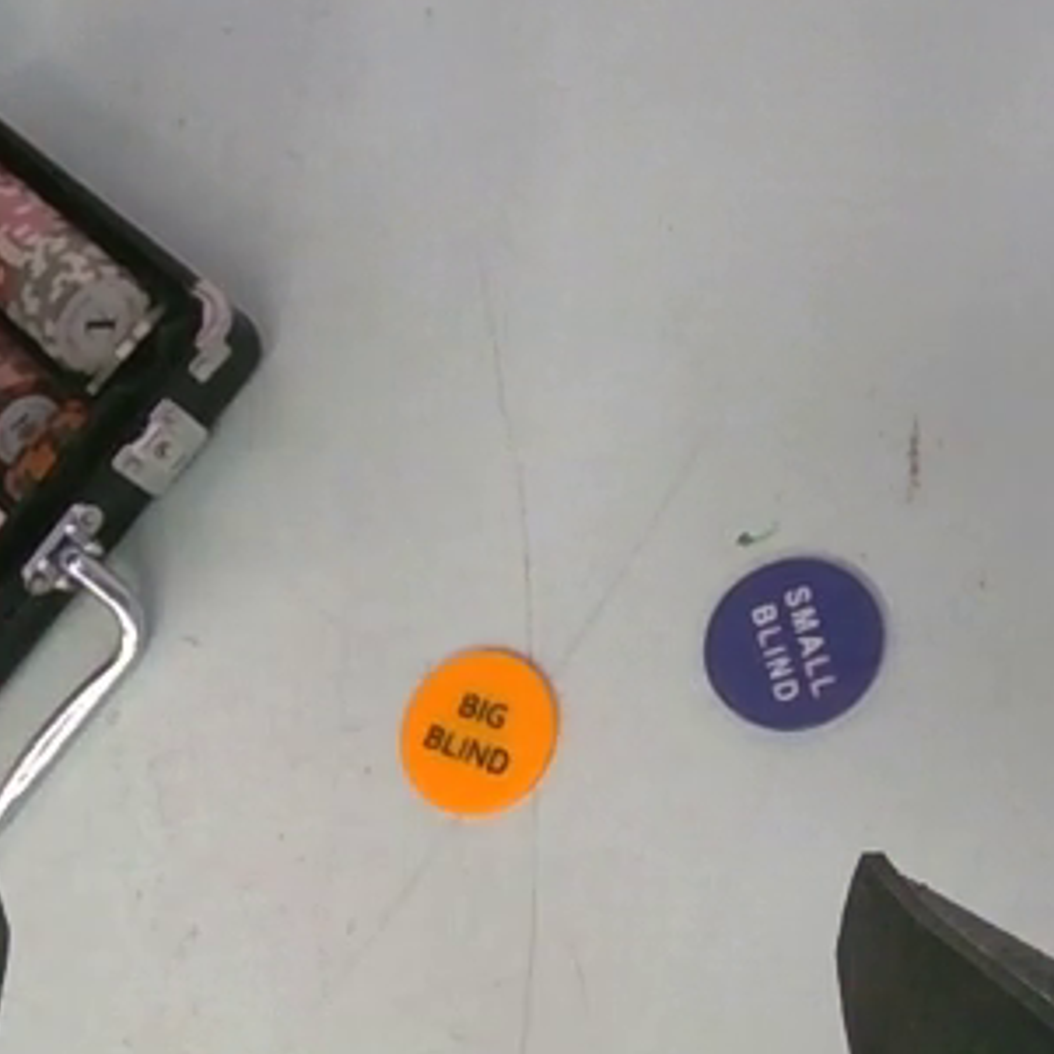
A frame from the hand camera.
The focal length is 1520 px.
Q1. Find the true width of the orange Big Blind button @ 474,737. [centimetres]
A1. 4.7

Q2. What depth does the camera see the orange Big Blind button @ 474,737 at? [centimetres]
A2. 44.0

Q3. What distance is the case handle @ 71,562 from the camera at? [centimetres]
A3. 49.2

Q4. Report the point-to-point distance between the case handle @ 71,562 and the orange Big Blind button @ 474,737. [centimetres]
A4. 15.1

